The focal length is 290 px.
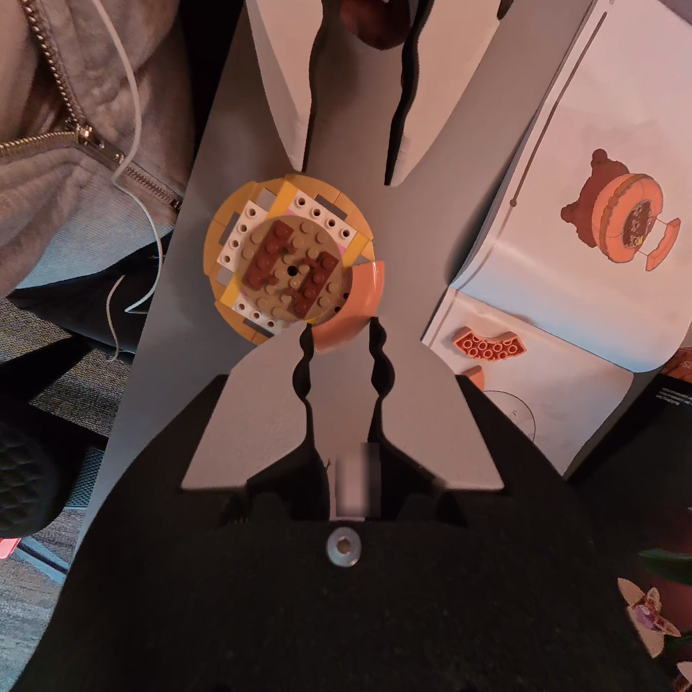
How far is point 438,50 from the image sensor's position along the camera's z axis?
0.309 feet

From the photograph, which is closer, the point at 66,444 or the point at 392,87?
the point at 392,87

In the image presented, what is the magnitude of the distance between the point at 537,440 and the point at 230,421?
26.8 centimetres

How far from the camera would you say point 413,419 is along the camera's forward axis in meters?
0.08

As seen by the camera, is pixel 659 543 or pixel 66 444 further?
pixel 66 444

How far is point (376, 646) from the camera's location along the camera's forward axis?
0.129ft

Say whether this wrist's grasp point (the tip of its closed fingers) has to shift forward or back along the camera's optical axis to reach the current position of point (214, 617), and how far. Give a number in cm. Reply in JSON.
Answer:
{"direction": "back", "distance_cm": 10.2}

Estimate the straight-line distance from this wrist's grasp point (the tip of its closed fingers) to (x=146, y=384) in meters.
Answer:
0.17

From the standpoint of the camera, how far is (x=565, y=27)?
0.17m

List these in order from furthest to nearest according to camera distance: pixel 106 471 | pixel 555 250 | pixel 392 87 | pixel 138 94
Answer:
pixel 106 471, pixel 555 250, pixel 392 87, pixel 138 94

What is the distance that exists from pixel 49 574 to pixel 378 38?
64.66 inches

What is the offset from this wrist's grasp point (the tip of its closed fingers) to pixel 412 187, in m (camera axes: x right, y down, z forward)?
(0.045, -0.094, 0.047)

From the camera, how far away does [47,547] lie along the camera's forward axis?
102.9 centimetres

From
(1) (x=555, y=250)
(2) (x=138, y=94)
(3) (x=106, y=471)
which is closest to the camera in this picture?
(2) (x=138, y=94)

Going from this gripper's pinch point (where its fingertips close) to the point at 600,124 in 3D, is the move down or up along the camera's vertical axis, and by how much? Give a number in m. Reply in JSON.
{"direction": "up", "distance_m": 0.132}

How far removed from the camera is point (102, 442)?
0.873ft

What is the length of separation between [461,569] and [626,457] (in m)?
0.28

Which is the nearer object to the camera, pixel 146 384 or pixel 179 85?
pixel 179 85

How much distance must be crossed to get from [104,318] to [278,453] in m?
0.32

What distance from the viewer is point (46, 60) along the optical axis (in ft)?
0.35

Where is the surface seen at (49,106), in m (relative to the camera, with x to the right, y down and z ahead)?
(-0.121, -0.098, 0.119)

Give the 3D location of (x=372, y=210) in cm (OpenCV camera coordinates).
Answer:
(1.7, -9.0, 19.3)

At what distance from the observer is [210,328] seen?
0.677 ft

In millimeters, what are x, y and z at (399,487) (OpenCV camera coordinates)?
(13, 35, 72)

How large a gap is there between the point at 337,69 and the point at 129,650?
0.799 ft

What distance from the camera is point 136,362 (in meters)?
0.21

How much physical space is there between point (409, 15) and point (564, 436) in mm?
297
